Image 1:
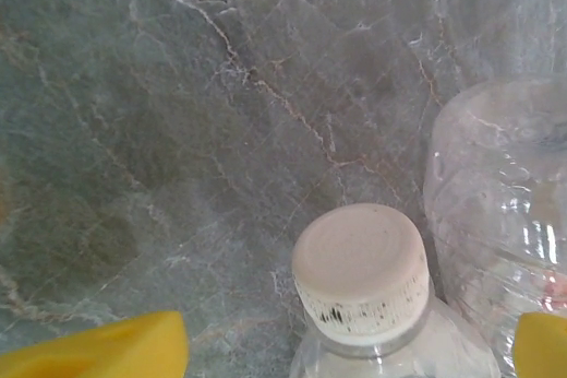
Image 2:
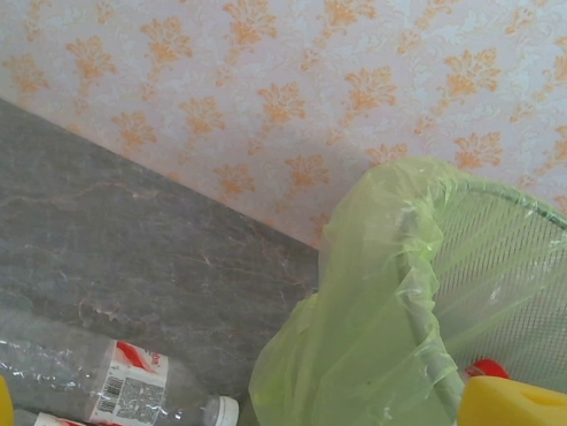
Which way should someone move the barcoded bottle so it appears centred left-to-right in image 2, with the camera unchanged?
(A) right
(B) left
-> A
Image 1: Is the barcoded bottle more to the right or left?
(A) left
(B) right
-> B
